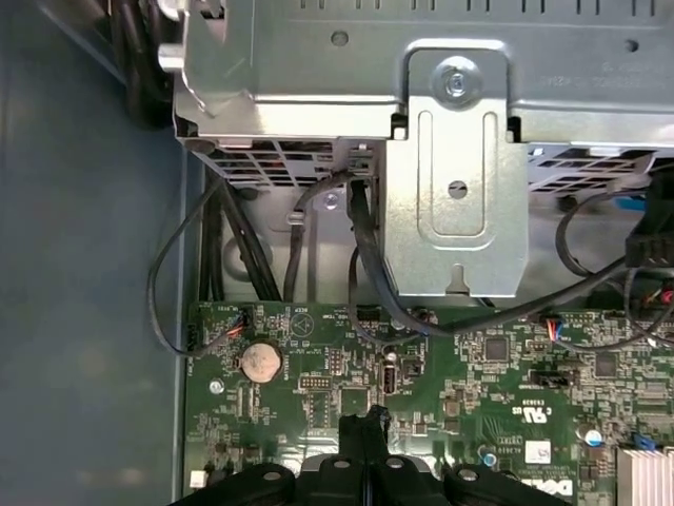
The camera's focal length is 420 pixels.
Input: Which is further into the scene, the spot at (600, 80) or the board @ (463, 369)?
Output: The board @ (463, 369)
Input: ok so the spot at (245, 482) and the coin battery @ (260, 363), which one is further away from the camera in this shot
Output: The coin battery @ (260, 363)
Input: Tell me the distance from the viewpoint to the spot at (191, 320). Round it.
Output: 22 centimeters
Input: Along the viewing direction, how far away is the spot at (292, 346)? Round it.
Output: 22 centimeters
Input: Does the camera see the spot at (94, 22) from a shorter distance than the spot at (133, 354)?
Output: Yep
